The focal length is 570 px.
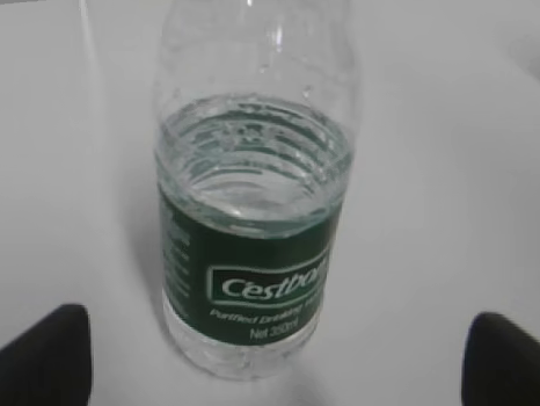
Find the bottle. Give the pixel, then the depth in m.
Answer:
(256, 181), 0.153 m

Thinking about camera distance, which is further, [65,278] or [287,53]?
[287,53]

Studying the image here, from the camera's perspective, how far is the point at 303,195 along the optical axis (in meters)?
0.155

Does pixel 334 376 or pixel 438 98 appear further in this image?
pixel 438 98

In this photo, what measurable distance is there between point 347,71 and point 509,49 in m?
0.134

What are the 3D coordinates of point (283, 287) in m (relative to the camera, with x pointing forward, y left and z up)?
(0.169, -0.004, -0.025)

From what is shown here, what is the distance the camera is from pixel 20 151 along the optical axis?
0.977 feet

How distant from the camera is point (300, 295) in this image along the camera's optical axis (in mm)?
177

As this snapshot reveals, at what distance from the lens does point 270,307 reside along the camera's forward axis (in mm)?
174

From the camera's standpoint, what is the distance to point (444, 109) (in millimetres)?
354

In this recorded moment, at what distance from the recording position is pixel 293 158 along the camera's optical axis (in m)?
0.159

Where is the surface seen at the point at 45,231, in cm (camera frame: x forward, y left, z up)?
(25.8, 10.0, -1.3)

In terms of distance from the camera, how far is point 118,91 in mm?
346

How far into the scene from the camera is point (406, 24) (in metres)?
0.440

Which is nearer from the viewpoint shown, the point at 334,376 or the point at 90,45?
the point at 334,376

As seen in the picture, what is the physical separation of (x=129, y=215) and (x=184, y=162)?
12.1 centimetres

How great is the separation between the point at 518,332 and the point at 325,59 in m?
0.310

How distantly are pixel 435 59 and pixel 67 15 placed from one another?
0.267 m
